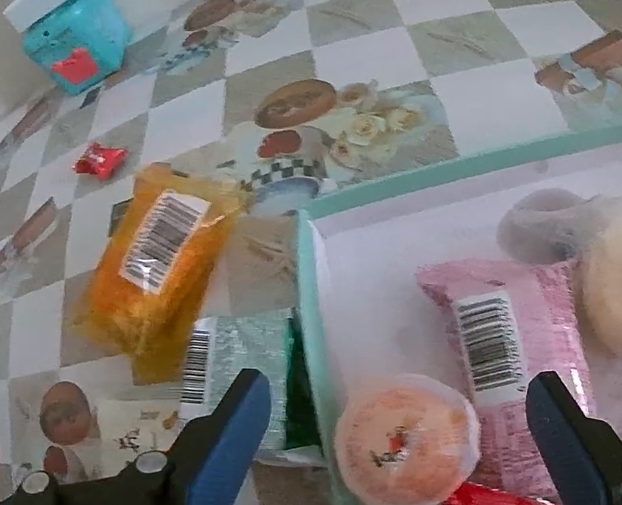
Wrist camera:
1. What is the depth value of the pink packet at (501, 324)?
138mm
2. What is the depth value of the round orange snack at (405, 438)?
132mm
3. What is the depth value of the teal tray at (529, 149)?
176mm
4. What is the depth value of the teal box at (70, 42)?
313mm
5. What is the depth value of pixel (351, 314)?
194mm
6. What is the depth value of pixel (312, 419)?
176mm
